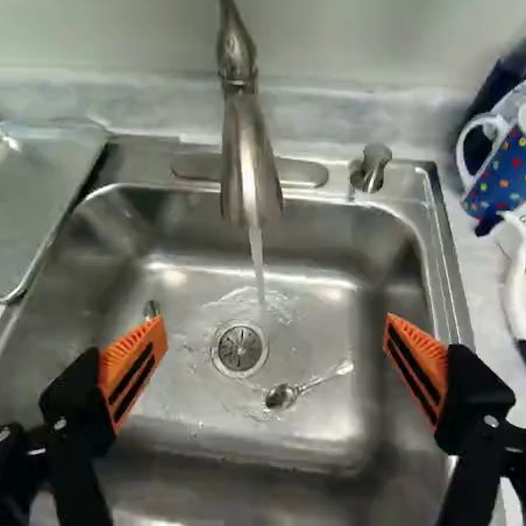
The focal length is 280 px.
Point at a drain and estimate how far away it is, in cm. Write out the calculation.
Pixel: (240, 354)
Endpoints: (213, 350), (267, 350)
Apparent size = 267 − 213 = 54 px
Actual size ≈ 10.6 cm
Distance from the camera = focal length × actual size / apparent size = 280 × 10.6 / 54 = 55.0 cm
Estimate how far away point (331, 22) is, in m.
0.36
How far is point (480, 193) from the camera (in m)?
0.39
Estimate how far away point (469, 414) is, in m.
0.11
